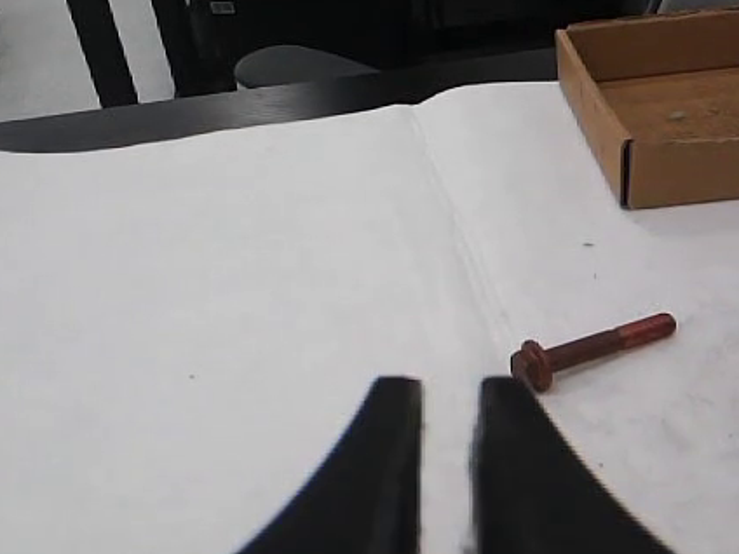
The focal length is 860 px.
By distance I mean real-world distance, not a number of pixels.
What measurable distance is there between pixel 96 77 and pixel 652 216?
1.153 meters

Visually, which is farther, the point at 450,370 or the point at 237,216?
the point at 237,216

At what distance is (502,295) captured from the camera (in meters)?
0.386

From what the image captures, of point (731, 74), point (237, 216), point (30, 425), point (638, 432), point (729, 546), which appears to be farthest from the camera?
point (731, 74)

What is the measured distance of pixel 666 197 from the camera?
422 millimetres

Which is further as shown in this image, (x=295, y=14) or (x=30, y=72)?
(x=30, y=72)

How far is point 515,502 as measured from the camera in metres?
0.088

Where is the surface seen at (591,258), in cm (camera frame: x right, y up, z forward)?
(10.5, 0.8, 40.1)

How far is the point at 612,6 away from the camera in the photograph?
69.06 inches

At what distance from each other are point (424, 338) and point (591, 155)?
17.6cm

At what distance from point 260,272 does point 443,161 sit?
0.133 meters

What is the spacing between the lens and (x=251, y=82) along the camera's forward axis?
0.731 metres

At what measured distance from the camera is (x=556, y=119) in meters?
0.514

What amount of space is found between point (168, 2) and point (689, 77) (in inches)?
50.28

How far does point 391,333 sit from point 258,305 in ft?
0.214

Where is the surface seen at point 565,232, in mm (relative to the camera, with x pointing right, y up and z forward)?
(97, 22, 420)

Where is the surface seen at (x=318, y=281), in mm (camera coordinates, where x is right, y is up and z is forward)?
(-24, -2, 408)

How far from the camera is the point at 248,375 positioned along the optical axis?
1.187 feet

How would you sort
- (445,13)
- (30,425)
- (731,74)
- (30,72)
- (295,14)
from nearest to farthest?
1. (30,425)
2. (731,74)
3. (295,14)
4. (445,13)
5. (30,72)

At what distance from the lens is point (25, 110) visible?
7.582 feet

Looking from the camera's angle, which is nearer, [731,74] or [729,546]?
[729,546]

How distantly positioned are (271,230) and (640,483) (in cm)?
22.8

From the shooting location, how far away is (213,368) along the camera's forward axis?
36.7cm
